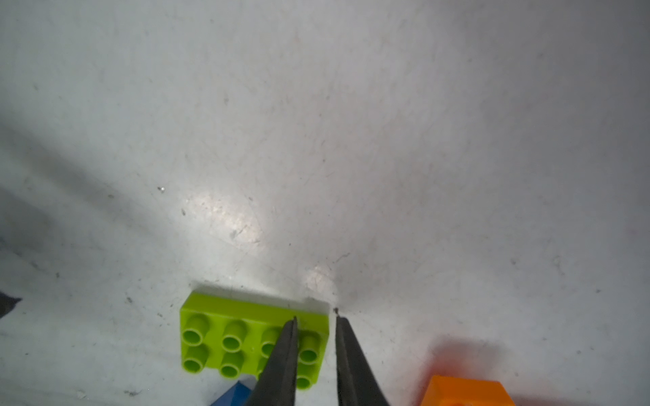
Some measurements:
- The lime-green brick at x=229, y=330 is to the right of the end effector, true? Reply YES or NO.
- NO
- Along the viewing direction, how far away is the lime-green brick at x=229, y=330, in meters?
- Roughly 0.094 meters
